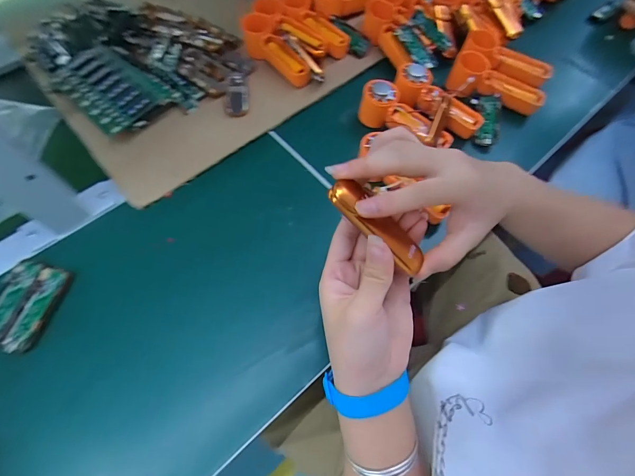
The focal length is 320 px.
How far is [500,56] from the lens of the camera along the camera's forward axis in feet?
1.54

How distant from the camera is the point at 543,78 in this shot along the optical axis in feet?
1.52

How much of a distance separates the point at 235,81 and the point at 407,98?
0.814 feet

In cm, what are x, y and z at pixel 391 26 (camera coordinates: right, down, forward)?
(11.1, -31.6, 48.1)

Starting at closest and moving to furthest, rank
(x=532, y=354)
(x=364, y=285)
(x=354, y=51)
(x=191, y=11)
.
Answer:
(x=364, y=285), (x=532, y=354), (x=354, y=51), (x=191, y=11)

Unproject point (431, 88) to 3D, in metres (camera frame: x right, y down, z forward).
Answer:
(0.153, -0.201, 0.434)

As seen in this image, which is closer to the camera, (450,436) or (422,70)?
(450,436)

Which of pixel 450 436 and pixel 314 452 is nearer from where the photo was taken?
pixel 450 436

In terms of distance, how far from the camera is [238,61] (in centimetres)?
49.0

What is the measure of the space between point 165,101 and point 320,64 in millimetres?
232

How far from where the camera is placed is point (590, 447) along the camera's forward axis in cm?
16.4

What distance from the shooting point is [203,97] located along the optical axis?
449 mm

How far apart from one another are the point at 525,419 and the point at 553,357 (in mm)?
57

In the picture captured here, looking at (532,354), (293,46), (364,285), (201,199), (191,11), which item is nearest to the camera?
(364,285)

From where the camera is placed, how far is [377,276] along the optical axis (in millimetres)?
214

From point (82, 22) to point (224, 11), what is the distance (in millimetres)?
226

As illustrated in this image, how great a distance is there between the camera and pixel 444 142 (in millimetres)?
408

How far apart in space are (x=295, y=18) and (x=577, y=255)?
19.13 inches

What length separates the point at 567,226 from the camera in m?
0.29

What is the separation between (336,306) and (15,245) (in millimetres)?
375

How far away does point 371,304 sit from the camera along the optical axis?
0.21 meters

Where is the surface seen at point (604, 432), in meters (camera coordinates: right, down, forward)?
(0.148, 0.101, 0.167)
